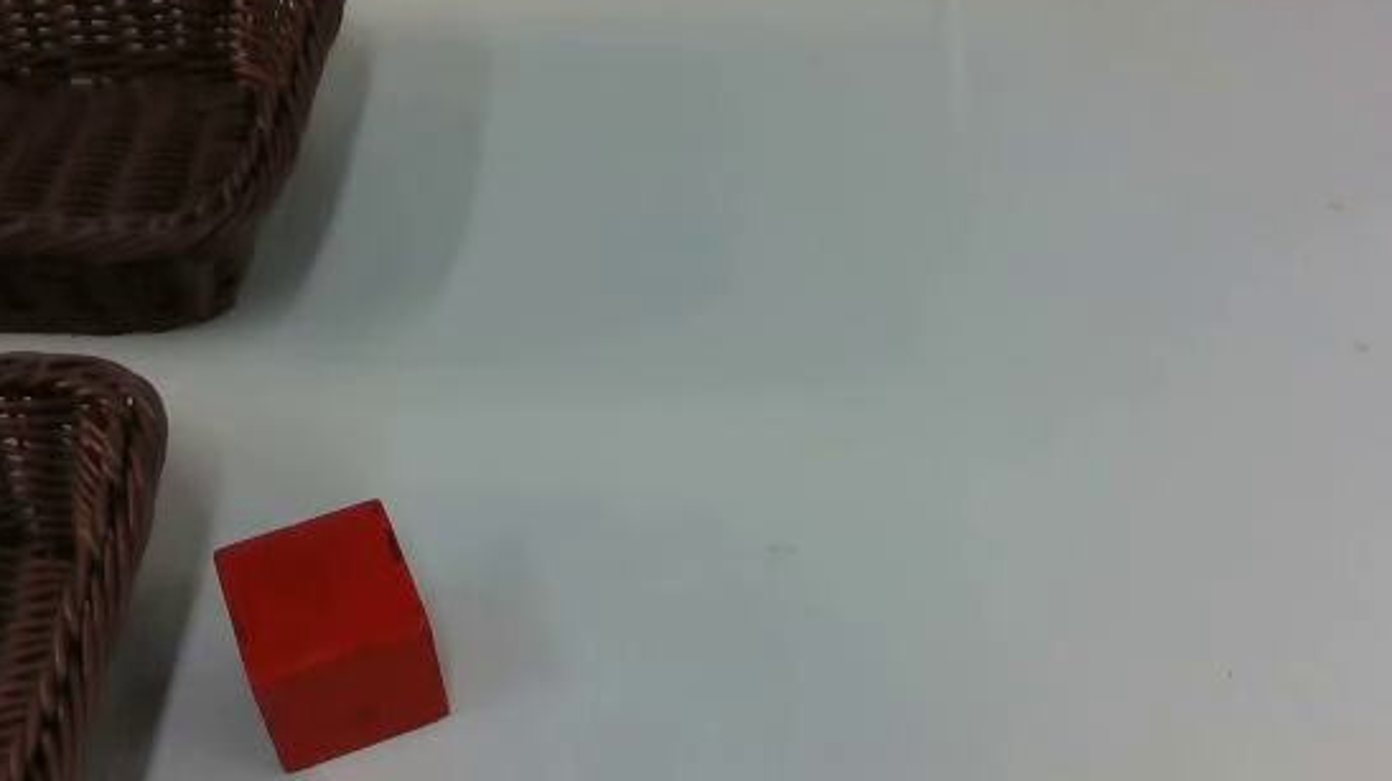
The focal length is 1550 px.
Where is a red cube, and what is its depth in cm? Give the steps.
Pixel: (332, 632)
Opposite edges: (297, 525), (370, 744)
Apparent span = sqrt((370 - 297)**2 + (744 - 525)**2) = 231 px
Real span ~ 6.6 cm
Distance from the camera = focal length * real span / apparent span = 1550 * 6.6 / 231 = 44.3 cm
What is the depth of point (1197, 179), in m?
0.591
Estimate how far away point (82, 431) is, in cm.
45.6
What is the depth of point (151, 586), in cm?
48.5
